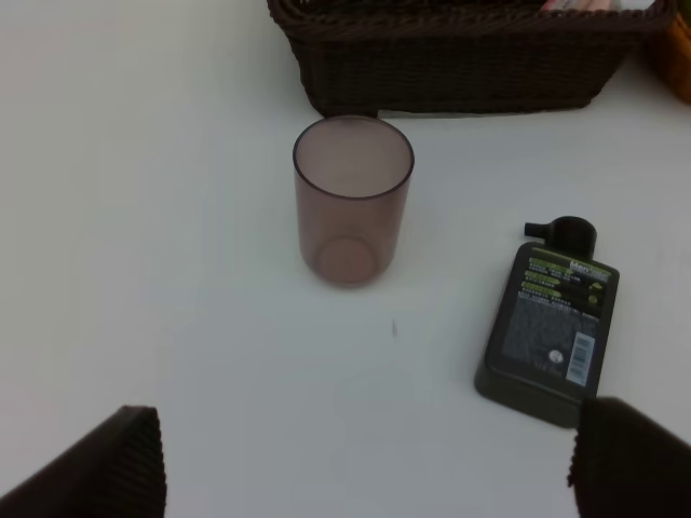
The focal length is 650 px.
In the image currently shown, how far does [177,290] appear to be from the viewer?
0.430 metres

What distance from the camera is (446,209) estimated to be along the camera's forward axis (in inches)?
18.95

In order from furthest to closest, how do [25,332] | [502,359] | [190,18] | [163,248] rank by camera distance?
[190,18] > [163,248] > [25,332] > [502,359]

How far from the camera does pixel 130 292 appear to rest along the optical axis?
1.402 feet

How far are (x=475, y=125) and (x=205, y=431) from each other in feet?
1.044

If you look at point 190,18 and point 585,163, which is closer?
point 585,163

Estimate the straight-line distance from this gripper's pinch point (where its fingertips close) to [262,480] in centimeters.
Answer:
26.2

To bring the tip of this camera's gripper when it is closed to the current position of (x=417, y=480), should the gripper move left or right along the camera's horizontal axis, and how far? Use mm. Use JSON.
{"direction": "right", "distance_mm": 33}

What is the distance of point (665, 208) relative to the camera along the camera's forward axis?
1.609 feet

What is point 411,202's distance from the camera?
1.587 ft

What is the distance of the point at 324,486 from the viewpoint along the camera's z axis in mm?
364

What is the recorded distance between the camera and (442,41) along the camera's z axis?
1.507 feet

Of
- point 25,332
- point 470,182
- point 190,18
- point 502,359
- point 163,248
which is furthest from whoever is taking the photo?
point 190,18

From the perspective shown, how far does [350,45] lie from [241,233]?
151 mm

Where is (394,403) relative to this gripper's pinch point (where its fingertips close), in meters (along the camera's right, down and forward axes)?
(0.022, 0.053, 0.270)

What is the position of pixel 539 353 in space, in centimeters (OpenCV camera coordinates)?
(10.7, 5.1, 37.6)

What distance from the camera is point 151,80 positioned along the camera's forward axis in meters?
0.543

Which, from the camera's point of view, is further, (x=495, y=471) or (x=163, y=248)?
(x=163, y=248)

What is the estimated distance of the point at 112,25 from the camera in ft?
1.903

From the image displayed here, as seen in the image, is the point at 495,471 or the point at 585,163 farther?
the point at 585,163

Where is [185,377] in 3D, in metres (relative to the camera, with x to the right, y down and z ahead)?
(-0.100, 0.068, 0.397)

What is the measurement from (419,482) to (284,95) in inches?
12.89

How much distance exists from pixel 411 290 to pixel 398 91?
16.4cm

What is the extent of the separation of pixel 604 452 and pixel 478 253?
14.01 inches

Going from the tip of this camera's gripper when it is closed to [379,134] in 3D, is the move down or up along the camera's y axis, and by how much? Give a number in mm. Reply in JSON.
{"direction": "up", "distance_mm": 108}

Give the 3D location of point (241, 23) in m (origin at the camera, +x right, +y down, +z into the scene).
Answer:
(-0.099, -0.216, 0.591)

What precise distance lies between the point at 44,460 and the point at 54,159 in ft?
0.751
